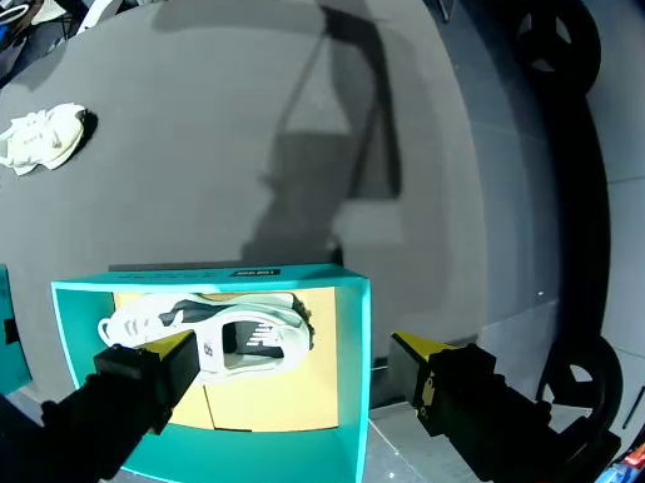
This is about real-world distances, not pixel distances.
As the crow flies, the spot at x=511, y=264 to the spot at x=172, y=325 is 1.421 metres.
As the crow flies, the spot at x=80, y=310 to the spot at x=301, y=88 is 0.470 metres.
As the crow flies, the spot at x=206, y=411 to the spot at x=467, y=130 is 0.674 metres.
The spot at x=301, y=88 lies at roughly 0.369 metres from the camera.
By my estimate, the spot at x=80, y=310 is 0.239 metres from the camera.
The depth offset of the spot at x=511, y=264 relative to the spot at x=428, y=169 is 0.705 metres.
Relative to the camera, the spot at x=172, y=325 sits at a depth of 0.263 metres.
